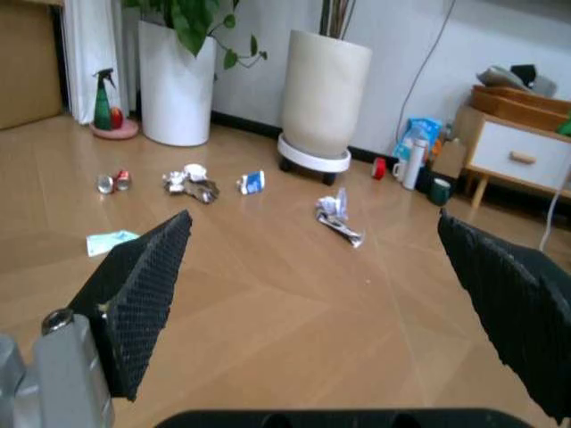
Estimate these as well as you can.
What is the distance between the camera and pixel (417,26) (meters)? Return JSON.
Answer: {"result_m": 1.67}
What is the distance between the camera and pixel (329,80) (meters)? Return JSON.
Answer: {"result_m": 1.30}
What is the distance between the camera and pixel (367,168) (meters)? Return JSON.
Answer: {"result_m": 1.81}
What is the distance between the camera and pixel (521,37) (meters)? Return JSON.
Answer: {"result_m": 1.62}
